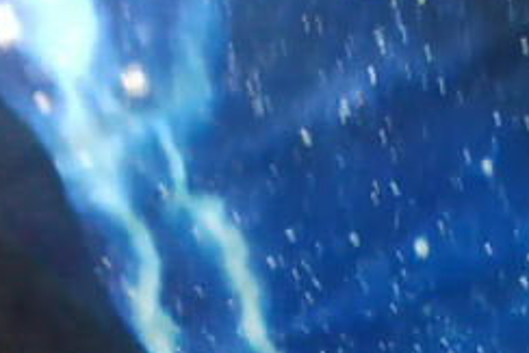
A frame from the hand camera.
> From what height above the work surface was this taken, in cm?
33 centimeters
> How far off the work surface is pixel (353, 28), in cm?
0 centimeters
